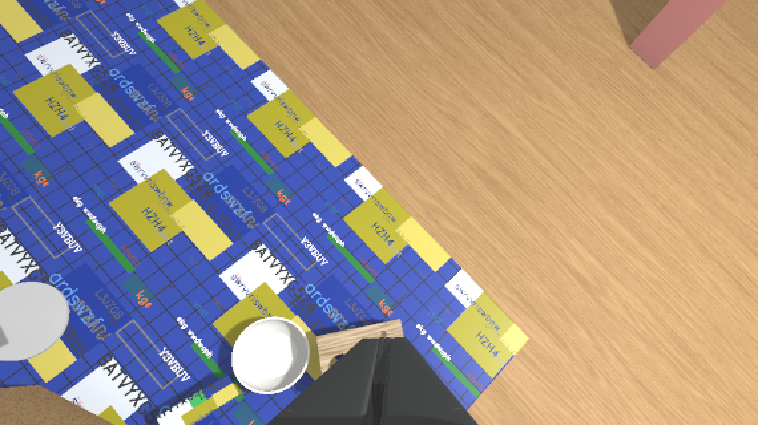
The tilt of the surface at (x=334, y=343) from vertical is 90°.
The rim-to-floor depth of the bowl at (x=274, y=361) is 2 cm.
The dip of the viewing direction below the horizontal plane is 69°.
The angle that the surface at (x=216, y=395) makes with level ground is 0°.
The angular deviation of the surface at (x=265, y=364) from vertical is 90°.
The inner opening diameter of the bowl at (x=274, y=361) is 8 cm.
